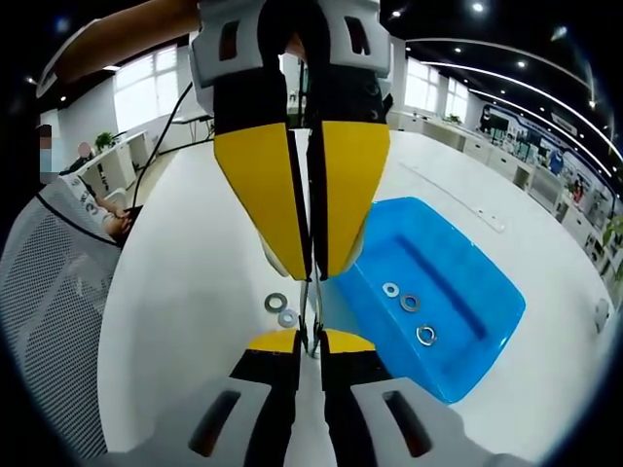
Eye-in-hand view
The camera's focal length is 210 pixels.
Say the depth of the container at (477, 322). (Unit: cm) 13.4 centimeters
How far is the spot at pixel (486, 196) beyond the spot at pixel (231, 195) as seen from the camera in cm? 5.9 centimeters
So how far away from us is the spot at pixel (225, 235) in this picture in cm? 22.8 centimeters
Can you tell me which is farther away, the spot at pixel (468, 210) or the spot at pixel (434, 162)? the spot at pixel (434, 162)
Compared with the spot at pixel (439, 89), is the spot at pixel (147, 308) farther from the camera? no
